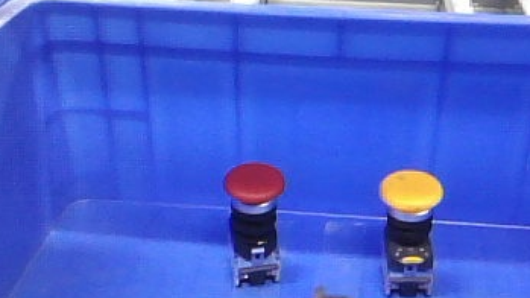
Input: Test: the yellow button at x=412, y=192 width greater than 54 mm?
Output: no
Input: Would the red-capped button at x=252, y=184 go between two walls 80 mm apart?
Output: yes
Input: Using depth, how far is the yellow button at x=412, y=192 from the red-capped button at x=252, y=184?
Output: approximately 98 mm
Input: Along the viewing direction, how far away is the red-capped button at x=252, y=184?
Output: approximately 461 mm
